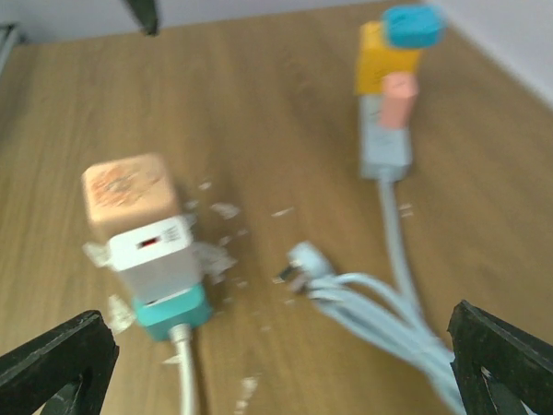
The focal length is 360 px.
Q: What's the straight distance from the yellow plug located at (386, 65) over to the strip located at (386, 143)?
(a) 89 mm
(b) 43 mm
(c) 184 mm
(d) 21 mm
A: a
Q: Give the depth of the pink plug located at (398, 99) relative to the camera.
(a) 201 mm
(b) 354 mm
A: b
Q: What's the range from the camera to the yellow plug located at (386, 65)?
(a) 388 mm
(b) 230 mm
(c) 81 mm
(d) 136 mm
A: a
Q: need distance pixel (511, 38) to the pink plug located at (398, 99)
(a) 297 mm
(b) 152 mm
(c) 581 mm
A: a
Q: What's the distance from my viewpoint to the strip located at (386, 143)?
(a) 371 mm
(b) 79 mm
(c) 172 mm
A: a
